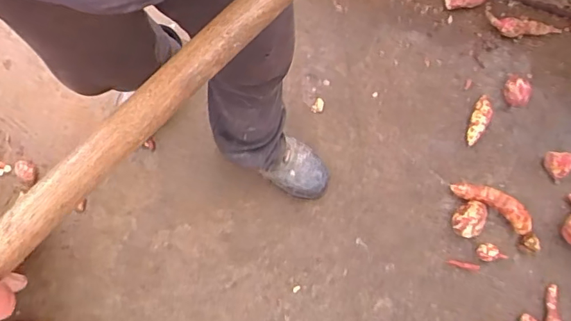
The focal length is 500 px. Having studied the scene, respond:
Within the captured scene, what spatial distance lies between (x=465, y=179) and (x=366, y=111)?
0.295 m

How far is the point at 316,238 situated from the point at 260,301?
20.3 cm

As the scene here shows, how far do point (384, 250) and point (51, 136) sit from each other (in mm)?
892

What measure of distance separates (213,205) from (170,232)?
123 mm

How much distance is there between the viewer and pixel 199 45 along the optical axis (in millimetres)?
390

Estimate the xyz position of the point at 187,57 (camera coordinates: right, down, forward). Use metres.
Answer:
(-0.077, -0.081, 0.388)

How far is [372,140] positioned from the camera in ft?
4.119

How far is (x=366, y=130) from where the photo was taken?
125.7 cm

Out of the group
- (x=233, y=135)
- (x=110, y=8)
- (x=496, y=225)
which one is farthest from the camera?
(x=496, y=225)

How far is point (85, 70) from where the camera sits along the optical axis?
73.4 centimetres

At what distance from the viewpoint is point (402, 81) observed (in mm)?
1280

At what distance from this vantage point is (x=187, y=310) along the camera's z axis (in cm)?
118.7

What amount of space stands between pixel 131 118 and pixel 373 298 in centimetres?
95.6

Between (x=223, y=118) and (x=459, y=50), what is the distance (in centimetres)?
70.2

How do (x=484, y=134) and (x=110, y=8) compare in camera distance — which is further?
(x=484, y=134)

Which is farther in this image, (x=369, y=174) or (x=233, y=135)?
(x=369, y=174)

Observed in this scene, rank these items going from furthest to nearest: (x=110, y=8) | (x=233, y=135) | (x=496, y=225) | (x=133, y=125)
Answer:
(x=496, y=225) > (x=233, y=135) > (x=110, y=8) > (x=133, y=125)

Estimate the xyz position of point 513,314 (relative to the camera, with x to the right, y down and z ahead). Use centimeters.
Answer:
(53.5, 36.3, 117.0)

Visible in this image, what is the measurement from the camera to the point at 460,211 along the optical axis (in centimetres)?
118.1

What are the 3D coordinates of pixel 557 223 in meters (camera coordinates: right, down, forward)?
(0.658, 0.154, 1.205)

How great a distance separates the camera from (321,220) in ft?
4.039

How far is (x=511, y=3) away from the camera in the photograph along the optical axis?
1.307 metres

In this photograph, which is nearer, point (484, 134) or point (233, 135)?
point (233, 135)
